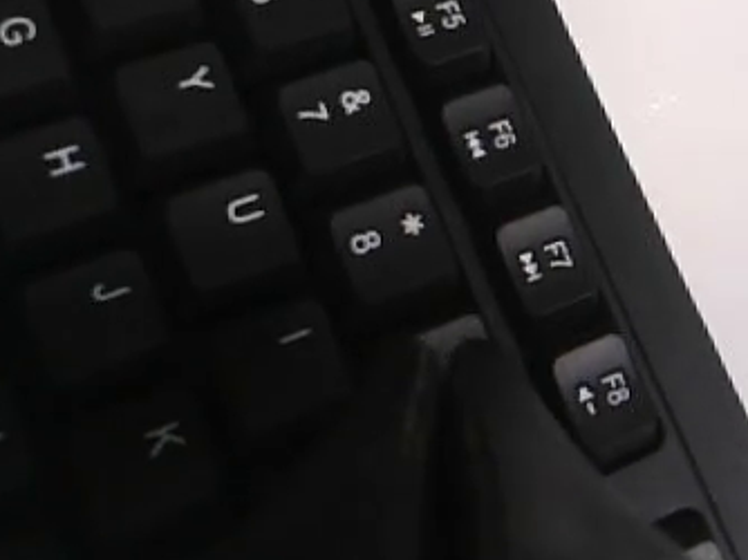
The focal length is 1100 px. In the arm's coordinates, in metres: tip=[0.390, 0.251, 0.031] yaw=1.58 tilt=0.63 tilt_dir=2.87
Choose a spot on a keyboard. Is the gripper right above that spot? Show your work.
Keyboard: at (153, 86)
Where the gripper would land: (405, 474)
Offset right in the image ≈ -0.035 m
Offset up in the image ≈ 0.049 m
Image right, in the arm's axes = (cos(yaw), sin(yaw)) = (cos(1.58), sin(1.58)) = (-0.009, 1.000)
Image up, in the arm's axes = (-sin(yaw), cos(yaw)) = (-1.000, -0.009)
Move = offset right × image right + offset up × image up = -0.035 × (-0.009, 1.000) + 0.049 × (-1.000, -0.009) = (-0.049, -0.035) m
New position = tip + move = (0.390, 0.251) + (-0.049, -0.035) = (0.341, 0.216) m
Length of the move = √((-0.049)² + (-0.035)²) = 0.060 m
Lined up (within 0.02 m)? 0.060 ≥ 0.02, so no
